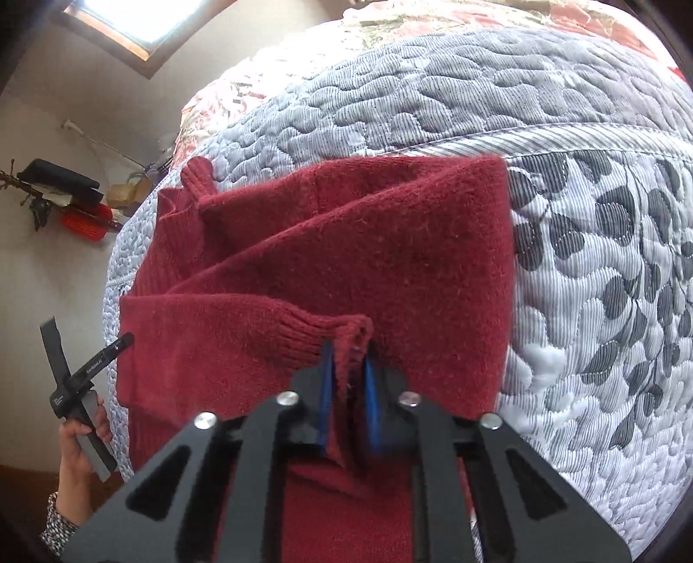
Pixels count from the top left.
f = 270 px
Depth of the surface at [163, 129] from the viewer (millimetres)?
Roughly 1508 millimetres from the viewpoint.
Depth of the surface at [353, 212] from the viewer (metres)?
About 0.112 metres from the camera.
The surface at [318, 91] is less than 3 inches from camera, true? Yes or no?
No.
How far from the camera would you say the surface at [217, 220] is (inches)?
6.3 inches from the camera.
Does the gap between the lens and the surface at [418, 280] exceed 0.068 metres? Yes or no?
Yes.
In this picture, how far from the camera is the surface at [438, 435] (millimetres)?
It's 62 millimetres away.
